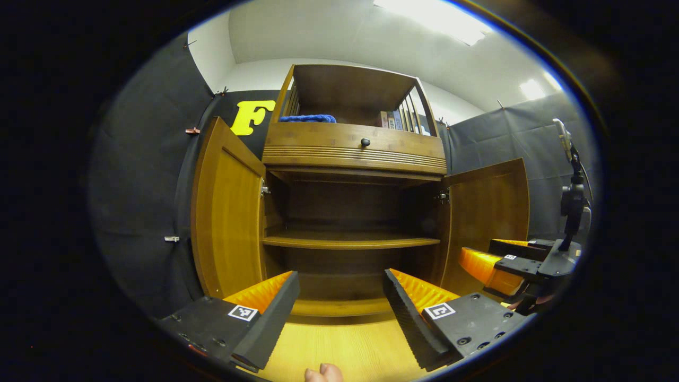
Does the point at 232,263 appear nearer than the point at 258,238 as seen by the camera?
Yes

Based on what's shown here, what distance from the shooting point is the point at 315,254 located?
0.747m

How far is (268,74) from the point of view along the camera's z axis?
3.173 feet

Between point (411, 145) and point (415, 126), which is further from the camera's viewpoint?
point (415, 126)

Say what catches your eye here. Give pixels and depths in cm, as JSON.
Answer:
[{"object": "shelf", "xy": [350, 241], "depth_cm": 45.8}, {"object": "wooden shoe cabinet", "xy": [353, 154], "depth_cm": 45.2}, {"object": "blue cloth", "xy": [307, 118], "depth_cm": 50.5}]

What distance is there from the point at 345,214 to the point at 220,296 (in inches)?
26.34

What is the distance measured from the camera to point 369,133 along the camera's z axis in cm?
47.0

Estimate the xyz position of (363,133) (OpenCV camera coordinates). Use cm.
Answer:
(7.2, -19.7, 46.8)

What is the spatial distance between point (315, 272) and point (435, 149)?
0.786 meters

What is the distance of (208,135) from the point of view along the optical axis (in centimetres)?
14.8

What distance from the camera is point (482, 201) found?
11.54 inches

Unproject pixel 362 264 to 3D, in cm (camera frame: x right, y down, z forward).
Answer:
(11.4, 39.7, 75.8)

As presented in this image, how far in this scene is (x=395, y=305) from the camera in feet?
0.308

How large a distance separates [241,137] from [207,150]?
859 mm

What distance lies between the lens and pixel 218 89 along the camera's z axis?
2.709ft

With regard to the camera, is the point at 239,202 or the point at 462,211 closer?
the point at 239,202

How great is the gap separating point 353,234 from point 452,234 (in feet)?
1.137

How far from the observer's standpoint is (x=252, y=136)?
33.46 inches
